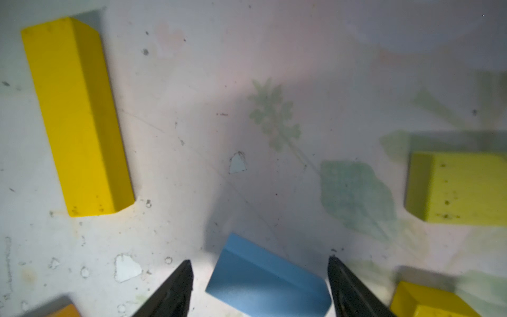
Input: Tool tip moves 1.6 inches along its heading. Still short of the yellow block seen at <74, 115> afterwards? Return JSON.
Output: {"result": false}
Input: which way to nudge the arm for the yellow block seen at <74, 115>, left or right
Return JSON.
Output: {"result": "left"}
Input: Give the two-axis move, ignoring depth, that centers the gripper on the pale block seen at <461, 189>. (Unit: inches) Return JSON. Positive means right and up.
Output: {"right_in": 3.4, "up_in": 1.8}
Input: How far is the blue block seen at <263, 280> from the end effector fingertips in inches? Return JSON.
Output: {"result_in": 0.3}
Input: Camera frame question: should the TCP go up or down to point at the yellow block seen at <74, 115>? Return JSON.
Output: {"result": "up"}
